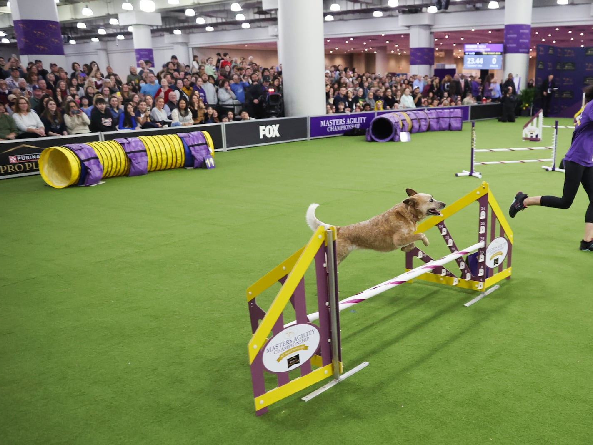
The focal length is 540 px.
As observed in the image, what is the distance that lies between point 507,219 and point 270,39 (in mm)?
32902

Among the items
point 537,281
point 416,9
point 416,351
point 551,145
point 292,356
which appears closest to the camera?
point 292,356

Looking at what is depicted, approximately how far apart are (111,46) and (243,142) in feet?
109

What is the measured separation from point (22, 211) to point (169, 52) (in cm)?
3559

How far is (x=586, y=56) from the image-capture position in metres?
24.4

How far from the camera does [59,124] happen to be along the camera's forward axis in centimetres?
1275

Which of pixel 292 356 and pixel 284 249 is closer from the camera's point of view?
pixel 292 356

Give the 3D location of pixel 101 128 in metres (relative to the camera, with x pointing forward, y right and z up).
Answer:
(13.16, -4.69, 2.26)

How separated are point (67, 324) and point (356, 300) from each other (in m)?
2.46

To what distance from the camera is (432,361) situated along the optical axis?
3.74 meters

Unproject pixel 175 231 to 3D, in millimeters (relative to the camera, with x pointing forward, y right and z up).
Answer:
(7264, -1610, -122)

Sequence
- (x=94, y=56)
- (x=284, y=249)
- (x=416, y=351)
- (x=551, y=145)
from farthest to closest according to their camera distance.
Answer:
(x=94, y=56), (x=551, y=145), (x=284, y=249), (x=416, y=351)

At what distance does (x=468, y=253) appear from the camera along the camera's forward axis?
483 cm

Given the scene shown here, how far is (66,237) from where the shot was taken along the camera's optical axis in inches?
283

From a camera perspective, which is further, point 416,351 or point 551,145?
point 551,145

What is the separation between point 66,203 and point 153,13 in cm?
2364

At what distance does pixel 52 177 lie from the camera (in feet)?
35.7

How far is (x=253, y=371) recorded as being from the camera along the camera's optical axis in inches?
122

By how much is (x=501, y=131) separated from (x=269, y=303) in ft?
53.8

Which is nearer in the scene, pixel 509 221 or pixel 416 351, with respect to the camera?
pixel 416 351

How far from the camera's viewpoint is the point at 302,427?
10.1 ft

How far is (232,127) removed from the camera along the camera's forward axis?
597 inches

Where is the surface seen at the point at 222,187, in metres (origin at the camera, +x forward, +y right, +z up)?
(10.24, -1.38, 0.66)
